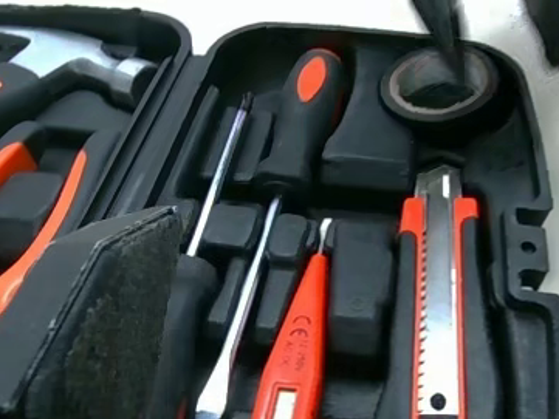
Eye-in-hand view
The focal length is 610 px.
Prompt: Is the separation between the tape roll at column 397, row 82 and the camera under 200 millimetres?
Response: nope

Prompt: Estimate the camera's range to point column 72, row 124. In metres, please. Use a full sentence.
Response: The distance from the camera to point column 72, row 124 is 0.269 metres.

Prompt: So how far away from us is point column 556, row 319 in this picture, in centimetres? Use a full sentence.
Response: Looking through the camera, point column 556, row 319 is about 17.6 centimetres away.

